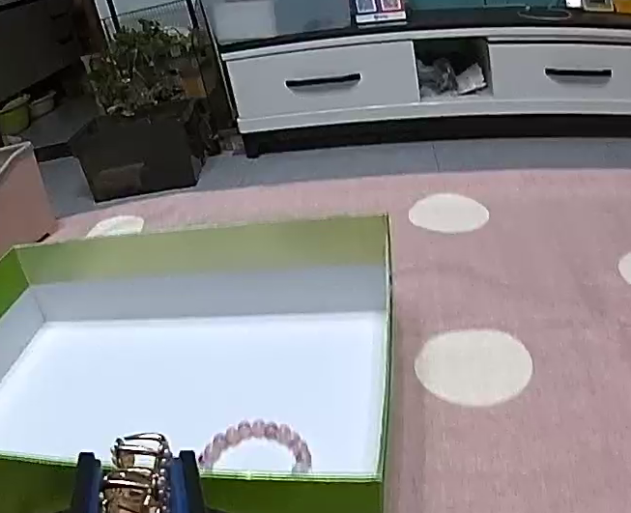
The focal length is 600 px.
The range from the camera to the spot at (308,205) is 54.3 centimetres.
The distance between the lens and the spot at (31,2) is 319.5 centimetres.
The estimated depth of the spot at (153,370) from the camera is 37.4 centimetres.
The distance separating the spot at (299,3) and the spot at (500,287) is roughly 156.7 centimetres.
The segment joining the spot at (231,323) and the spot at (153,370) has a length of 6.6 centimetres.
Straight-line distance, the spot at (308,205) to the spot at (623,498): 37.1 centimetres.
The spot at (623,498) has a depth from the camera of 25.1 centimetres.
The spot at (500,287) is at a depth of 41.6 centimetres.
